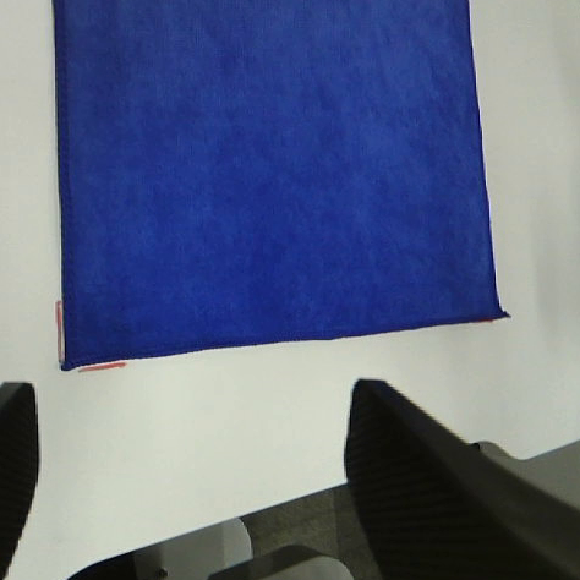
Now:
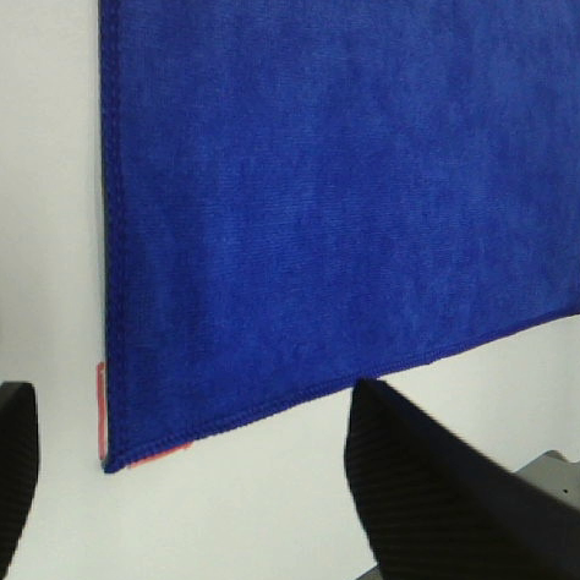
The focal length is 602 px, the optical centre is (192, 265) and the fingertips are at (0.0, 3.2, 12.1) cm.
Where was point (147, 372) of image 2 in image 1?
[90, 309]
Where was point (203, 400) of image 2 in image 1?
[132, 334]
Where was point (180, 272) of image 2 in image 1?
[112, 249]
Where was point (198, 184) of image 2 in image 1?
[123, 197]
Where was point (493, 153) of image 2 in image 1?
[374, 189]
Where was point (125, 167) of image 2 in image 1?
[72, 185]
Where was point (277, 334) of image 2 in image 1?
[188, 299]
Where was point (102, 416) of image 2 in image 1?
[60, 334]
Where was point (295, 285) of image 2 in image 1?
[201, 267]
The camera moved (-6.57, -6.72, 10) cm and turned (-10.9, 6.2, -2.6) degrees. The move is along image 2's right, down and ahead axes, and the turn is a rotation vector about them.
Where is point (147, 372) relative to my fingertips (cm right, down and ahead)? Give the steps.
Match in image 1: (90, 309)
Lens distortion: small
With the camera's turn undone = (90, 309) rotated by (10.9, -6.2, 2.6) degrees = (21, 187)
Shift in y = 187 - 372 = -185 px
Pixels from centre = 187 - 265 = -78 px
Depth = (focal length · move down - pixels from centre · move ahead) / shift = (602 · (-6.72) - (-78) · 10) / (-185) = (-4045.44 - (-780)) / (-185) = -3265.44 / (-185) = 17.7 cm
Right of the camera = (x - centre x) · depth / focal length = (147 - 192) · 17.7 / 602 = -1.3 cm
Down from the camera = (y - centre y) · depth / focal length = (372 - 265) · 17.7 / 602 = 3.1 cm
Offset = (right, down, depth) - fingertips = (-1.3, 3.1, 17.7) - (0.0, 3.2, 12.1) = (-1.3, -0.1, 5.6) cm
Is that point where the fingertips would close? no
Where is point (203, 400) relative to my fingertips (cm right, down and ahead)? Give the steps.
Match in image 1: (132, 334)
Lens distortion: small
With the camera's turn undone = (132, 334) rotated by (10.9, -6.2, 2.6) degrees = (65, 215)
Shift in y = 215 - 400 = -185 px
Pixels from centre = 215 - 265 = -50 px
Depth = (focal length · move down - pixels from centre · move ahead) / shift = (602 · (-6.72) - (-50) · 10) / (-185) = (-4045.44 - (-500)) / (-185) = -3545.44 / (-185) = 19.2 cm
Right of the camera = (x - centre x) · depth / focal length = (203 - 192) · 19.2 / 602 = 0.4 cm
Down from the camera = (y - centre y) · depth / focal length = (400 - 265) · 19.2 / 602 = 4.3 cm
Offset = (right, down, depth) - fingertips = (0.4, 4.3, 19.2) - (0.0, 3.2, 12.1) = (0.4, 1.1, 7.1) cm
Is that point where the fingertips would close? no
